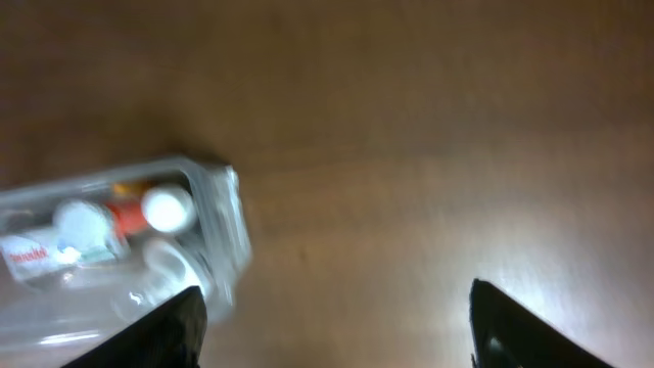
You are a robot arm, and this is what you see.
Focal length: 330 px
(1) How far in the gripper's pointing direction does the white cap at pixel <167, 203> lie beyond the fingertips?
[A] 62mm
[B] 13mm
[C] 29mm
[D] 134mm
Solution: D
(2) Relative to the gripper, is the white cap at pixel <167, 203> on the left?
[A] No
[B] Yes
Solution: B
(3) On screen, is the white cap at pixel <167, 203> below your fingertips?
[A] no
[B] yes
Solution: A
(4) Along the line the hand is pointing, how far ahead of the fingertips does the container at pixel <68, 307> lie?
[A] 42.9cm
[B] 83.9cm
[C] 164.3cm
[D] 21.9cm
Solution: D
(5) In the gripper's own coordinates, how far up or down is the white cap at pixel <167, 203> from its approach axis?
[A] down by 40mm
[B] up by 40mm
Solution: A
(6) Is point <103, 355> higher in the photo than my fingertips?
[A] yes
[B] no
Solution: B
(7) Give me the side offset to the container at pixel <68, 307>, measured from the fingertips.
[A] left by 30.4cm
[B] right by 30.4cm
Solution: A
